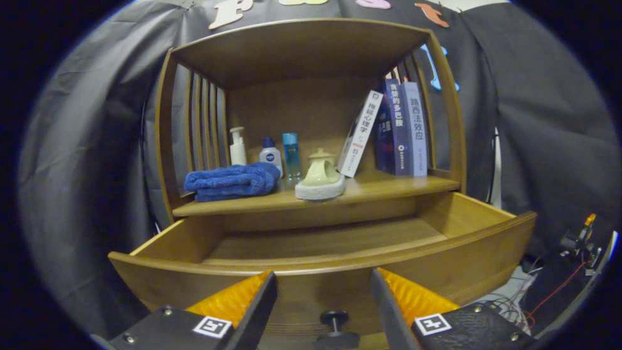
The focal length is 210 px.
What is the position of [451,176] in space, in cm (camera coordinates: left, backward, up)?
(-26.7, -33.1, 0.3)

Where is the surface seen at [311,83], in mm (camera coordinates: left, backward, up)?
(5, -623, 347)

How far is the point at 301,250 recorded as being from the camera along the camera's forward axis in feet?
1.194

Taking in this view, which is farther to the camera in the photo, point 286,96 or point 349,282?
point 286,96

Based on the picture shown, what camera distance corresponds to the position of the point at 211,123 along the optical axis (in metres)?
0.523

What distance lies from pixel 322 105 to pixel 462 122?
17.28 inches

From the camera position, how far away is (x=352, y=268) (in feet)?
0.430

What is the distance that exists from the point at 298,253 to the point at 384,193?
0.197m

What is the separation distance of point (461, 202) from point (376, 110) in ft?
1.021

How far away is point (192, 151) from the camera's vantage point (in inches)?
16.21

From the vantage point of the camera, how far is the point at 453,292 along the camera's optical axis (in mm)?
134

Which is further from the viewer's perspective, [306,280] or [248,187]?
[248,187]

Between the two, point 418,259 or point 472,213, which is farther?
point 472,213

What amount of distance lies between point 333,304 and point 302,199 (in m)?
0.193

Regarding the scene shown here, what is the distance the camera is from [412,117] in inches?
15.89

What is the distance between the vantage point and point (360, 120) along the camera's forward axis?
471 mm

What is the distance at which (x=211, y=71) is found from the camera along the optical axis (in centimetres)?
45.3

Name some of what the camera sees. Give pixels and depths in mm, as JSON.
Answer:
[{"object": "blue towel", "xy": [231, 181], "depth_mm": 355}, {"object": "wooden cabinet", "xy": [309, 54], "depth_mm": 452}, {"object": "drawer", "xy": [321, 268], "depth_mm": 134}, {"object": "countertop", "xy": [397, 188], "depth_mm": 319}]
